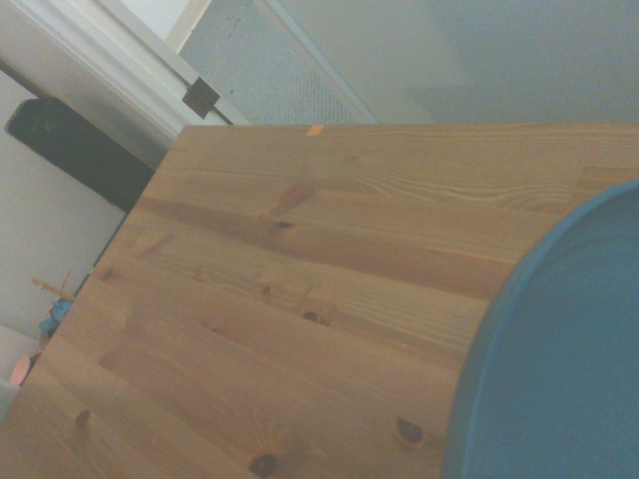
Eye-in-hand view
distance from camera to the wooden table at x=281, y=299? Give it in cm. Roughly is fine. Looks like 60 centimeters.
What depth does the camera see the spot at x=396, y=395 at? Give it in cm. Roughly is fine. Close to 46 centimeters.
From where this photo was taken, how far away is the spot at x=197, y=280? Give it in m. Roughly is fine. I'd estimate 0.72 meters.
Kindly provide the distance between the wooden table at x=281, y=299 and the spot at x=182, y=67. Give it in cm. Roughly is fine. It's about 164 centimeters.
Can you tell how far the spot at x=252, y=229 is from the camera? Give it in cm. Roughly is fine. The spot at x=252, y=229 sits about 70 centimeters away.
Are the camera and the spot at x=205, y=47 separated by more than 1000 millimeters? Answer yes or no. yes
